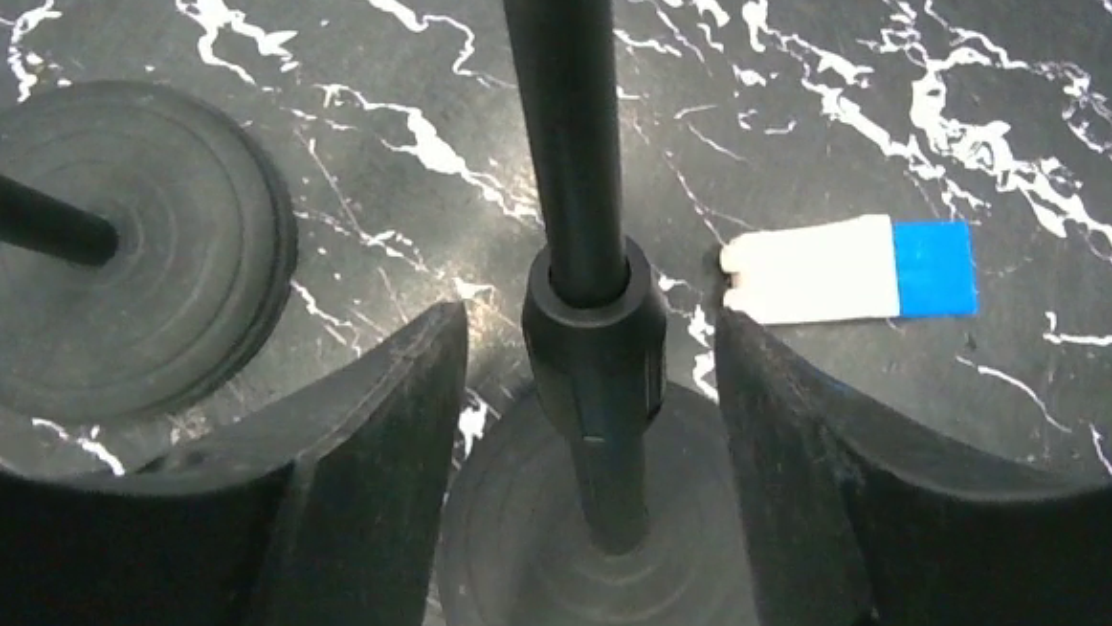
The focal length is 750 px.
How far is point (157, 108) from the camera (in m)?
0.25
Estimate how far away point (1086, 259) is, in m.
0.30
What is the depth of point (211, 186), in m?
0.25
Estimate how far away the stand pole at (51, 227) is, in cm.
20.8
